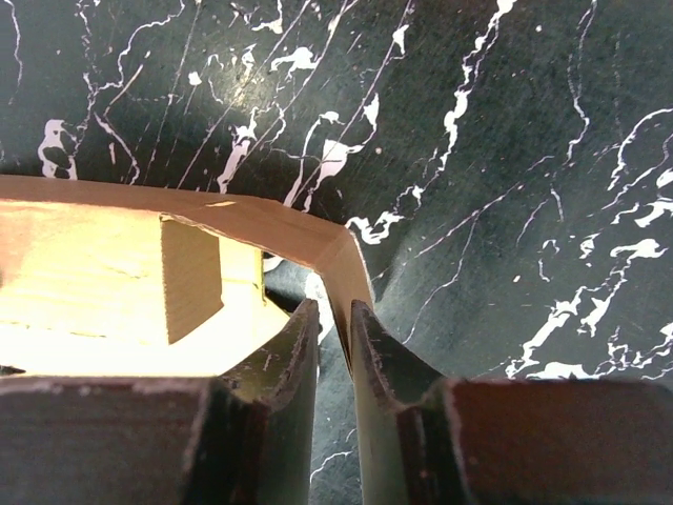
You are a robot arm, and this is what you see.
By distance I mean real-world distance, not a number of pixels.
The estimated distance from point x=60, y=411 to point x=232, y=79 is 20.0 centimetres.
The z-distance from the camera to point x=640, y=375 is 22.2 centimetres.
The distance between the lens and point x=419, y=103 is 19.3 centimetres.
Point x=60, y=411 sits 3.2 centimetres from the camera.
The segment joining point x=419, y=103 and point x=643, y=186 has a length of 11.2 centimetres.
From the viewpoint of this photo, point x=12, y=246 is 14.8 centimetres away.
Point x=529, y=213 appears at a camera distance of 20.2 centimetres.
